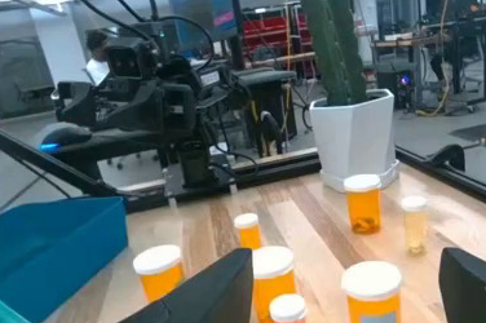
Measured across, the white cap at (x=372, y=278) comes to 45 mm.
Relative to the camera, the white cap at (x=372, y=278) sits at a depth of 317 mm.
